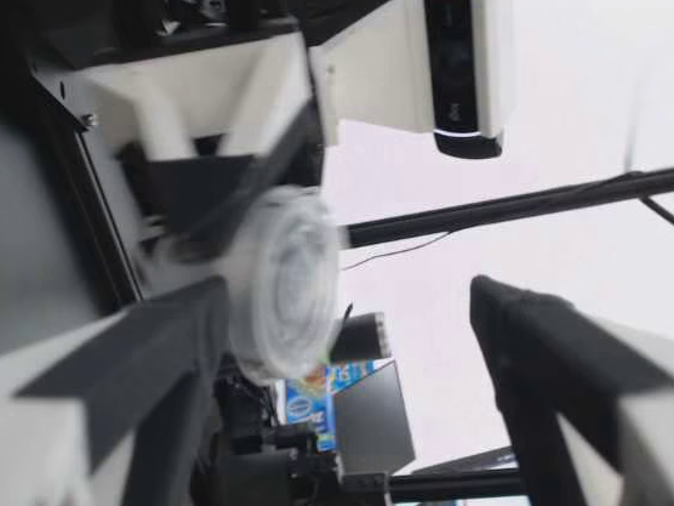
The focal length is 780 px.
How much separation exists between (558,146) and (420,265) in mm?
458

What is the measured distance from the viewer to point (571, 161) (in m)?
1.755

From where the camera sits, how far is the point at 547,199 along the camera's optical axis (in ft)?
2.831

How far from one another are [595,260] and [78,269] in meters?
1.654

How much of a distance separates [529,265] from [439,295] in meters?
0.242

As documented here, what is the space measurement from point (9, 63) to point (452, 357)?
1.696 meters

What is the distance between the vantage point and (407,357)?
205.2cm

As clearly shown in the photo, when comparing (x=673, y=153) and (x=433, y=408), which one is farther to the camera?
(x=433, y=408)

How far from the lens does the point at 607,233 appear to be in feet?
6.366

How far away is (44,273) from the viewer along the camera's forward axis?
0.489 meters

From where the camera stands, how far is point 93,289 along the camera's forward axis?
0.562 m

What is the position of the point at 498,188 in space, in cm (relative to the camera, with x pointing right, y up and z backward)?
(37.0, 14.7, -175.7)

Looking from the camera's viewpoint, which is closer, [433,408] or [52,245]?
[52,245]

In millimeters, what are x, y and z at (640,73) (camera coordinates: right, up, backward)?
(672, 398, -1686)

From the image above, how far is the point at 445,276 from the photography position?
6.485ft

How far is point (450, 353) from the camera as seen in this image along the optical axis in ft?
6.722

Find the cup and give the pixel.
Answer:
(286, 279)

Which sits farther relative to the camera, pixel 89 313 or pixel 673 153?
pixel 673 153
